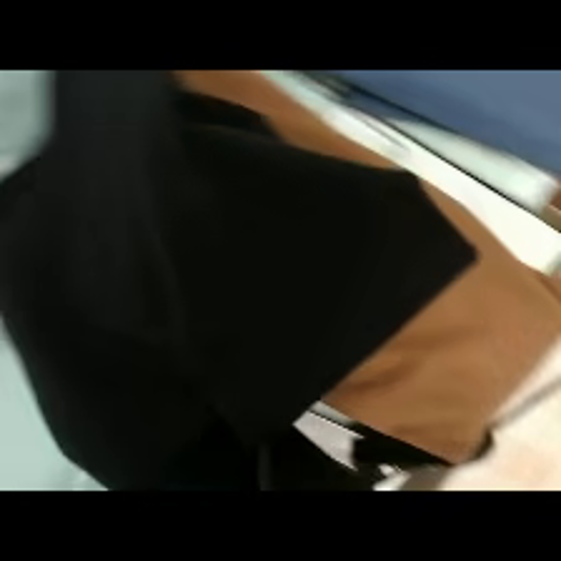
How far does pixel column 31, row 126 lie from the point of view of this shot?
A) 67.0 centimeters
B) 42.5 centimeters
B) 42.5 centimeters
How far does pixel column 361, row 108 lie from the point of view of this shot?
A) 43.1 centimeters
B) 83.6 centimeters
A) 43.1 centimeters
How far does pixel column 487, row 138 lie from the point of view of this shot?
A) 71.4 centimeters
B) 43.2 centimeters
B) 43.2 centimeters
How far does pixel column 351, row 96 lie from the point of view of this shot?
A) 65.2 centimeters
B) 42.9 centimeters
B) 42.9 centimeters
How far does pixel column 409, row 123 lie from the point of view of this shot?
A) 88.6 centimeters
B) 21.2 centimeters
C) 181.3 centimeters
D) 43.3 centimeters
D) 43.3 centimeters
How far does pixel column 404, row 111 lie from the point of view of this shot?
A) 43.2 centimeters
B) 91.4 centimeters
A) 43.2 centimeters
